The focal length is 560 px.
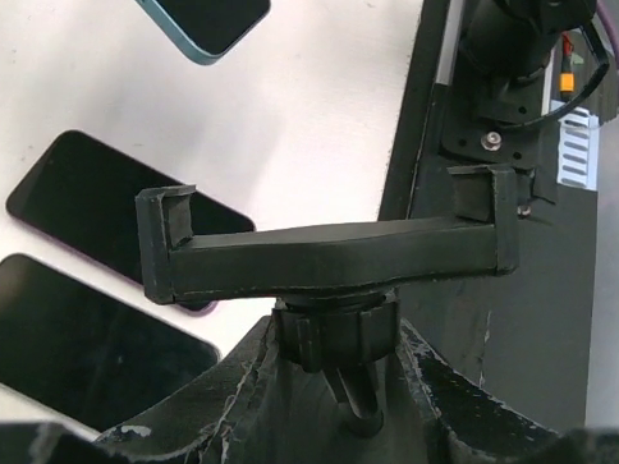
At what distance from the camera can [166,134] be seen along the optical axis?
0.388m

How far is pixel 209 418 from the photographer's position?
79 millimetres

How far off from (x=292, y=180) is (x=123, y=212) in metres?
0.109

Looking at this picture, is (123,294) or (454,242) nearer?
(454,242)

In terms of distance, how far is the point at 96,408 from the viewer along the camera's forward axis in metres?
0.313

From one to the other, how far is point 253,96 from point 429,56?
137 mm

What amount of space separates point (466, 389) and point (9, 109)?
39.7 centimetres

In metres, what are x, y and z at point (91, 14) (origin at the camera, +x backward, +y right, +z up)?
(-0.428, -0.160, 0.160)

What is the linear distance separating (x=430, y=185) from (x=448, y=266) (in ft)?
0.896

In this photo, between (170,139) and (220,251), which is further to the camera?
(170,139)

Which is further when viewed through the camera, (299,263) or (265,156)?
(265,156)

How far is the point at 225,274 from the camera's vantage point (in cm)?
11.6

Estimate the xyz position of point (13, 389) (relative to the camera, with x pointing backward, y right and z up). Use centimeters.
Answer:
(-31.7, -16.6, -8.9)

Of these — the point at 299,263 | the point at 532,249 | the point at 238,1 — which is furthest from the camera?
the point at 532,249

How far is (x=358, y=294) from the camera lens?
11.6cm

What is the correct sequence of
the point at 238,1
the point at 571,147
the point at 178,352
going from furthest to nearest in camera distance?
the point at 571,147
the point at 178,352
the point at 238,1

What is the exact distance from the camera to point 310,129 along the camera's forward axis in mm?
393

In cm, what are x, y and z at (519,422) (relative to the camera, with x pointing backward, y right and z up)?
(-7.5, 3.0, -2.7)

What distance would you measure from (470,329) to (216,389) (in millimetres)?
275

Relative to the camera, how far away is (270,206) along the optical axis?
1.208 ft

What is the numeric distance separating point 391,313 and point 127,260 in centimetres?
26.0

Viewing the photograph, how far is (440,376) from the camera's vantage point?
96 millimetres

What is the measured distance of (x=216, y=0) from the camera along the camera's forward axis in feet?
0.814
